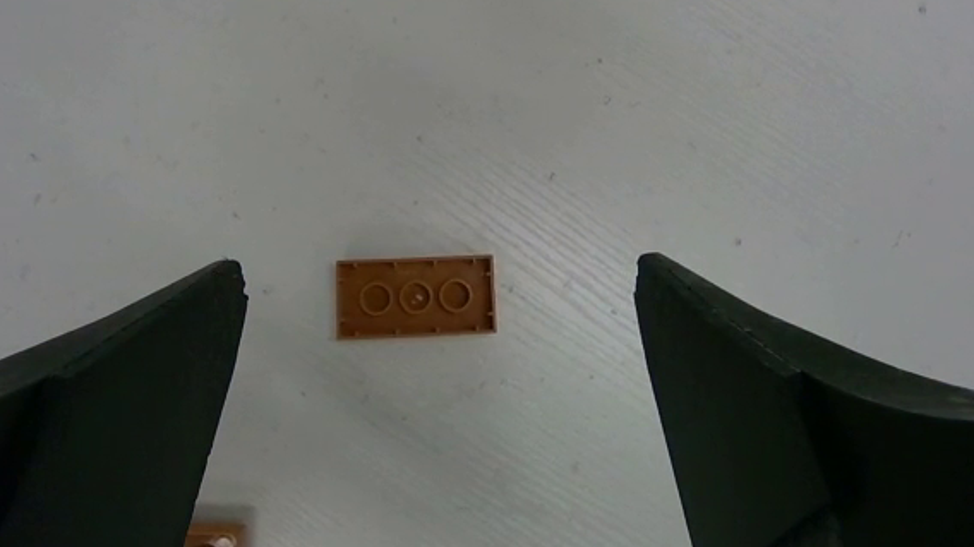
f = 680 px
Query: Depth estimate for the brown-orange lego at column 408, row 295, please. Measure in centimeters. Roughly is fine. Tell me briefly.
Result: The distance between the lens and the brown-orange lego at column 408, row 295 is 28 cm.
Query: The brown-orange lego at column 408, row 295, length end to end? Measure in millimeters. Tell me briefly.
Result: The overall length of the brown-orange lego at column 408, row 295 works out to 62 mm.
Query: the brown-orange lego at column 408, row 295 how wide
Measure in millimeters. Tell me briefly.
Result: The real width of the brown-orange lego at column 408, row 295 is roughly 30 mm.
